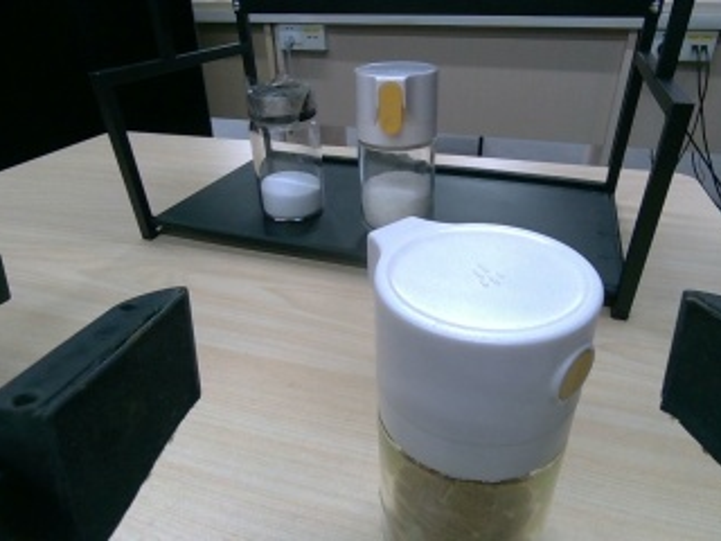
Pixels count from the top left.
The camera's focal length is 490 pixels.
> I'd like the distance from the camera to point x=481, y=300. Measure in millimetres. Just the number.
119
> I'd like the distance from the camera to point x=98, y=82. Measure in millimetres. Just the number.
371
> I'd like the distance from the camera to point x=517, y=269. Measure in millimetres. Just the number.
130
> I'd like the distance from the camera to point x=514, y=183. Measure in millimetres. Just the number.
484
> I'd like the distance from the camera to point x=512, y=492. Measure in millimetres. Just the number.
132
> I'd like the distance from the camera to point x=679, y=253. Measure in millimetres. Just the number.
386
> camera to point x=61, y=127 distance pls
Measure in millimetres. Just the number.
1133
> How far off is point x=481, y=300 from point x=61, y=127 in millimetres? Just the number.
1279
